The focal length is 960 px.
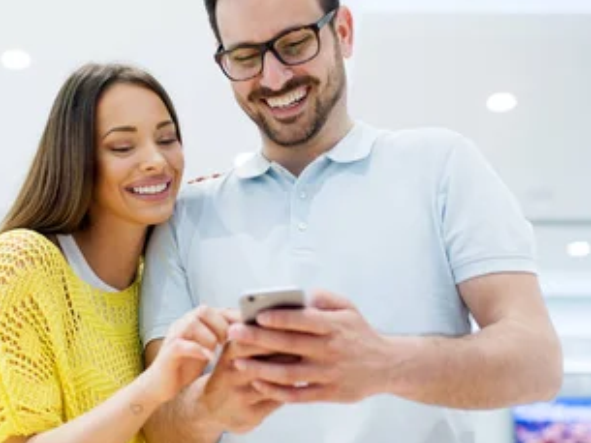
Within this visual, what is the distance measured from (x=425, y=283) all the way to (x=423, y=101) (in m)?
4.42

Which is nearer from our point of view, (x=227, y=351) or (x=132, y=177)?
(x=227, y=351)

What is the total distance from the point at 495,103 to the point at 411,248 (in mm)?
4466

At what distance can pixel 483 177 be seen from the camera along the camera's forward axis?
59.0 inches

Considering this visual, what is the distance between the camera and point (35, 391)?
1.34 m

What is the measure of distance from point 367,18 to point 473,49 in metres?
0.66

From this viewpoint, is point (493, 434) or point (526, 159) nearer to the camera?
point (526, 159)

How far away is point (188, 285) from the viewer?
1592 millimetres

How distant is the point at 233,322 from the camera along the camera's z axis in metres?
1.24

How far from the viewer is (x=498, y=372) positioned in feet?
4.16

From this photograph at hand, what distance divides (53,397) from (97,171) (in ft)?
1.55

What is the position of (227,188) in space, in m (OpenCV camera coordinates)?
(-0.12, -0.06, 1.66)

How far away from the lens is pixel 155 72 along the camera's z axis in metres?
5.46

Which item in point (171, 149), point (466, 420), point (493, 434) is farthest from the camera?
point (493, 434)

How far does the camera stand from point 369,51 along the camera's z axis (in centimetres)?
515

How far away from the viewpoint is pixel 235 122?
6010 millimetres

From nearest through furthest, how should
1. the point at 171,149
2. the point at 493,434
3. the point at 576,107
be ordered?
the point at 171,149, the point at 576,107, the point at 493,434

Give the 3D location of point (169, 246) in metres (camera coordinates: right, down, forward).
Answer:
(-0.22, 0.04, 1.64)

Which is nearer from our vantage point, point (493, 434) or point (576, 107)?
point (576, 107)

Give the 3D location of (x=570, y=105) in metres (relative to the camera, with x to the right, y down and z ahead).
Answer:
(1.59, -0.67, 5.82)

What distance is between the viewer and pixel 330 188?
156 cm

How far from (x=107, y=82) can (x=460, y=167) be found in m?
0.66

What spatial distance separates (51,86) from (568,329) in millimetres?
6048
